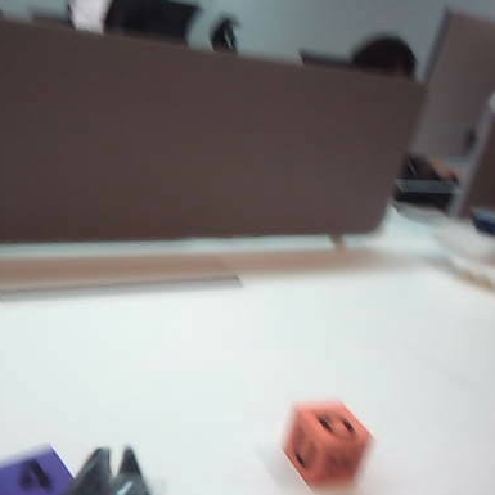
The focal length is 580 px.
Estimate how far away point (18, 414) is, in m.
0.53
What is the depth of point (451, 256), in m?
1.11
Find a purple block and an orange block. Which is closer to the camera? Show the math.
Purple block: pixel (25, 487), depth ≈ 38.9 cm
Orange block: pixel (328, 441), depth ≈ 49.0 cm
Compare the depths: 38.9 < 49.0
Closer to the camera: purple block
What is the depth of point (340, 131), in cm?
101.1
